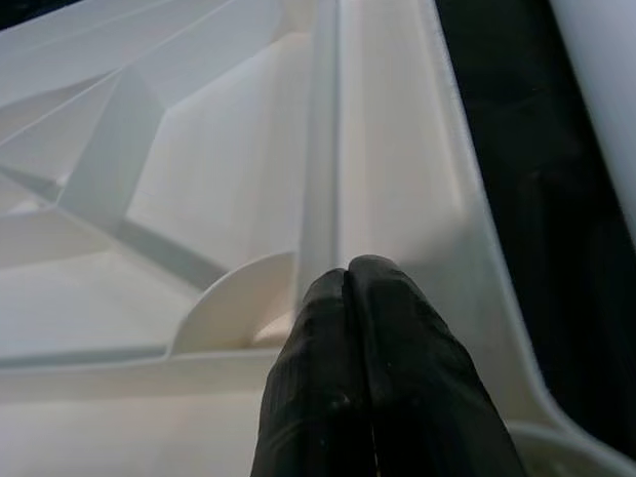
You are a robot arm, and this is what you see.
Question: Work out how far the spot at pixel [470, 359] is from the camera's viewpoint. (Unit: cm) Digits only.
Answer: 6.7

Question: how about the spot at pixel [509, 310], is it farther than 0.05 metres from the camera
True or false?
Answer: True.

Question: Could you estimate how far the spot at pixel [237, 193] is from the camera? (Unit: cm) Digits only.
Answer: 16.1

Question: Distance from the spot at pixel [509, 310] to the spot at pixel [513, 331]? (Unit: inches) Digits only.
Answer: 0.2

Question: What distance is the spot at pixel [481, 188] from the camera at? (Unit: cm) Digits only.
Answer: 11.9

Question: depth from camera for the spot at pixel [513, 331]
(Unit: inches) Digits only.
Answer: 3.5

